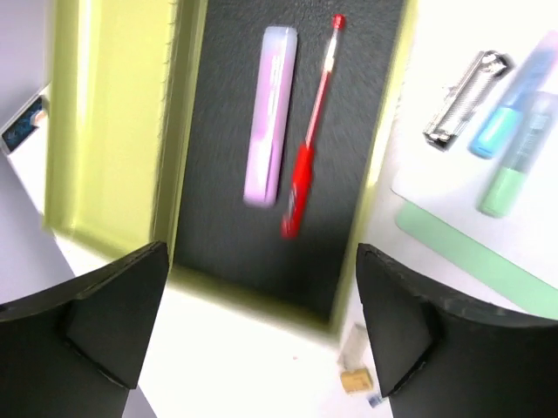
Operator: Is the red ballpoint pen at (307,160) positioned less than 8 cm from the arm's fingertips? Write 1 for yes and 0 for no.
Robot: 0
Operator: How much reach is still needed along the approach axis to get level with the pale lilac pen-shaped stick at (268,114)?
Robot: 11.4 cm.
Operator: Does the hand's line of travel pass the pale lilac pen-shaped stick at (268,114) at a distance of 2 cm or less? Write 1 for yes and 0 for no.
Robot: 1
